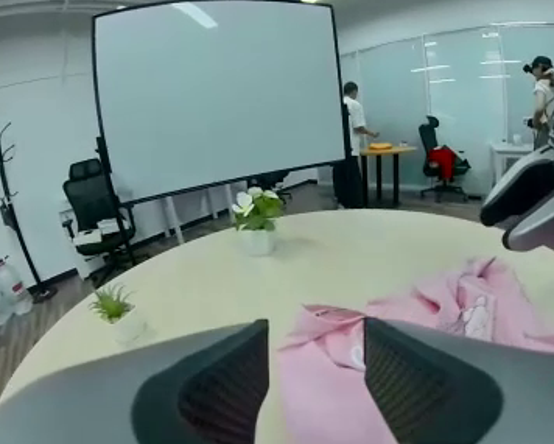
**Distance of the spot at (x=503, y=80) from the lens? [m]**
About 1.85m.

**Length of the straight line joining the spot at (x=434, y=75) and the spot at (x=445, y=117)? [m]**
About 0.63m.

**Does the spot at (x=154, y=254) lie beyond 1m of the camera?**
Yes.

